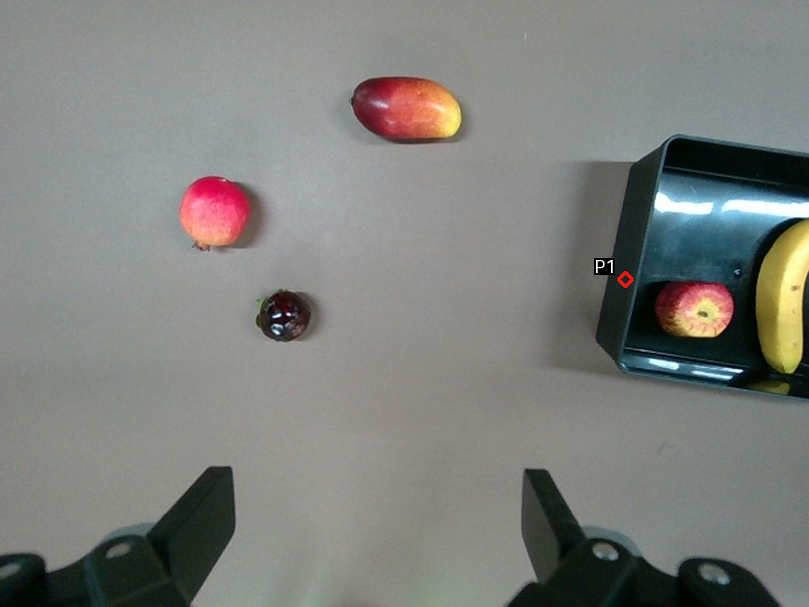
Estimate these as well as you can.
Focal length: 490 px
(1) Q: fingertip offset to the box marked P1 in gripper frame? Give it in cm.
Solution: right by 24.4 / up by 6.2 / forward by 37.2
